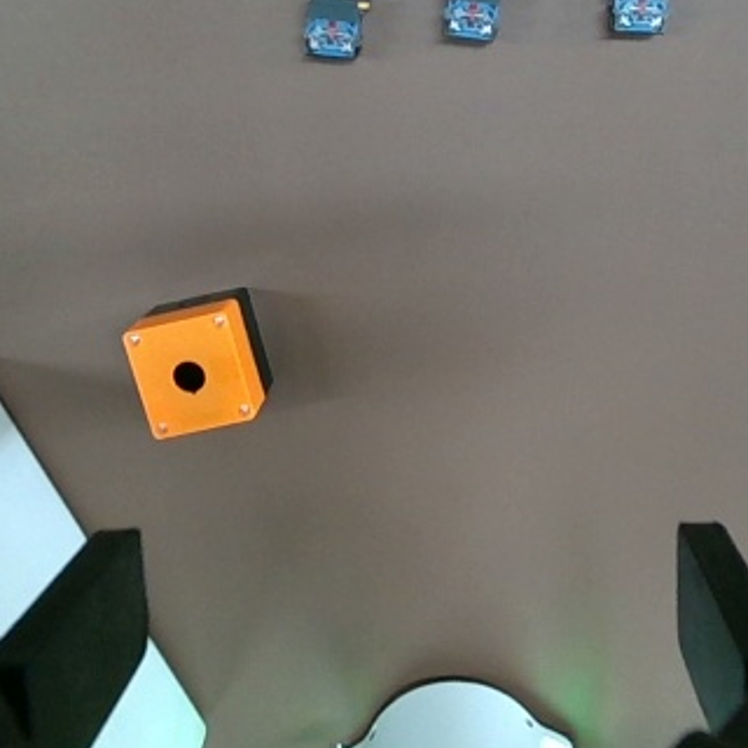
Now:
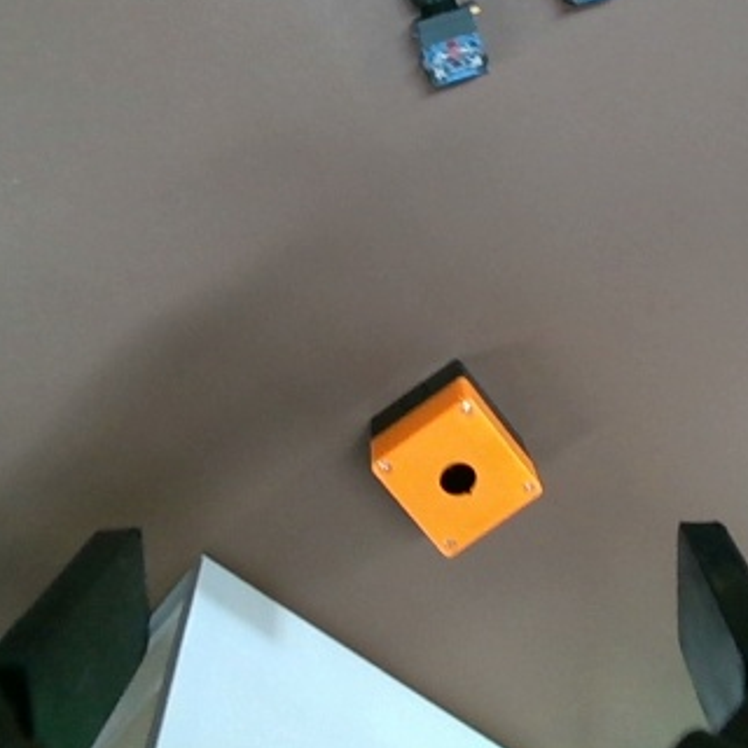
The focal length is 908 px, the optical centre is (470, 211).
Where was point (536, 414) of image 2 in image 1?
[292, 363]
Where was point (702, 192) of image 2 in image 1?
[501, 237]
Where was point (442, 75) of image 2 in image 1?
[316, 47]
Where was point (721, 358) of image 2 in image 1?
[465, 385]
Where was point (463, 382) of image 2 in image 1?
[233, 303]
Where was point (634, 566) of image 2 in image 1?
[325, 531]
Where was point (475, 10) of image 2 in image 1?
[363, 6]
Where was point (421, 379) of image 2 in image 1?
[210, 291]
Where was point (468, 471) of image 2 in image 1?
[200, 373]
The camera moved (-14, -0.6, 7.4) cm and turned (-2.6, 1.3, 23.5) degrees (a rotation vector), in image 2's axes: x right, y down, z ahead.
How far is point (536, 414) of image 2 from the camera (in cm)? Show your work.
In image 1: (292, 363)
Lens distortion: small
Corrected for the turn = (292, 363) rotated by (2.6, -1.3, -23.5) degrees = (340, 385)
Shift in x = 340 − 536 = -196 px
Pixels from centre = 340 − 470 = -130 px
Depth = (focal length × move right − pixels from centre × move ahead) ÷ shift = (908 × (-14) − (-130) × 7.4) ÷ (-196) = (-12712 − (-962)) ÷ (-196) = -11750 ÷ (-196) = 59.9 cm
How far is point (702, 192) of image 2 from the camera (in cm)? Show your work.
In image 1: (501, 237)
Lens distortion: small
Corrected for the turn = (501, 237) rotated by (2.6, -1.3, -23.5) degrees = (480, 187)
Shift in x = 480 − 702 = -222 px
Pixels from centre = 480 − 470 = 10 px
Depth = (focal length × move right − pixels from centre × move ahead) ÷ shift = (908 × (-14) − 10 × 7.4) ÷ (-222) = (-12712 − 74) ÷ (-222) = -12786 ÷ (-222) = 57.6 cm
